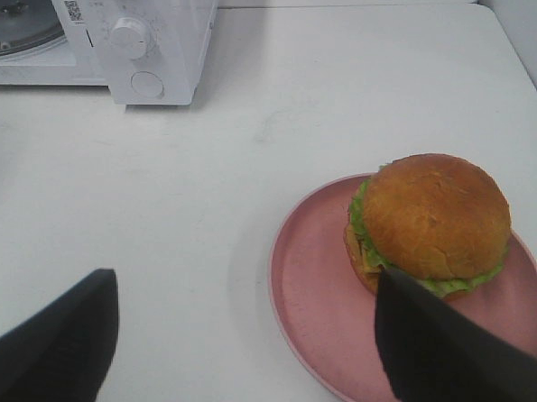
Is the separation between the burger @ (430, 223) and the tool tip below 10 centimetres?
nope
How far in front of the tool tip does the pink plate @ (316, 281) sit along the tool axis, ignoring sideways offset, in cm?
22.4 centimetres along the approach axis.
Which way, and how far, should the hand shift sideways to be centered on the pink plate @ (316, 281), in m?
Approximately 0.062 metres to the right.
